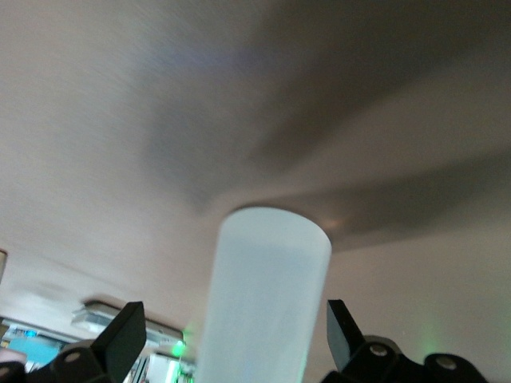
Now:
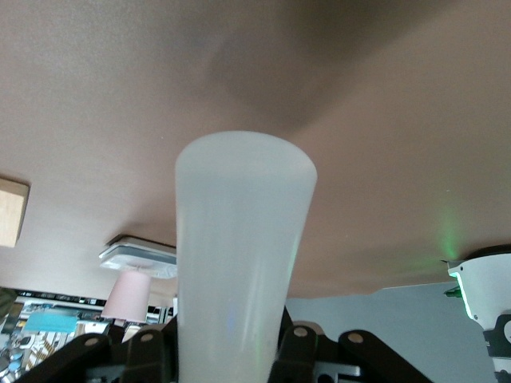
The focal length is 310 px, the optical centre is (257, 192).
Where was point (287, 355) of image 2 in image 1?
on the gripper
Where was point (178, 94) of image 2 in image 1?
[130, 226]
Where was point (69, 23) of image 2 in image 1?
[33, 170]
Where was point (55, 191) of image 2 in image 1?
[32, 260]
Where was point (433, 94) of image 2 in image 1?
[362, 270]
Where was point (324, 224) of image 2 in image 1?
hidden
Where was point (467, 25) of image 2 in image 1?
[377, 235]
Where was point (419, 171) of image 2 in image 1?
[368, 317]
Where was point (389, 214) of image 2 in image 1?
hidden
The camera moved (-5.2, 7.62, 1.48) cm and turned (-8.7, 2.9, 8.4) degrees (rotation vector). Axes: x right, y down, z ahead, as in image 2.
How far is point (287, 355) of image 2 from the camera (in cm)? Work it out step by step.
In image 1: it moves with the camera, so can't triangulate
Estimated depth ≈ 9.8 cm
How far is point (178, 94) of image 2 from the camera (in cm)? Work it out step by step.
In image 1: (130, 226)
Lens distortion: small
Corrected for the turn = (130, 226) rotated by (8.7, -2.9, -8.4) degrees = (116, 199)
Shift in y = 199 − 94 = 105 px
Pixels from centre = 199 − 192 = 7 px
Depth = (focal length × move down − pixels from centre × move ahead) ÷ shift = (310 × 7.62 − 7 × 1.48) ÷ 105 = (2362.2 − 10.36) ÷ 105 = 2351.84 ÷ 105 = 22.4 cm
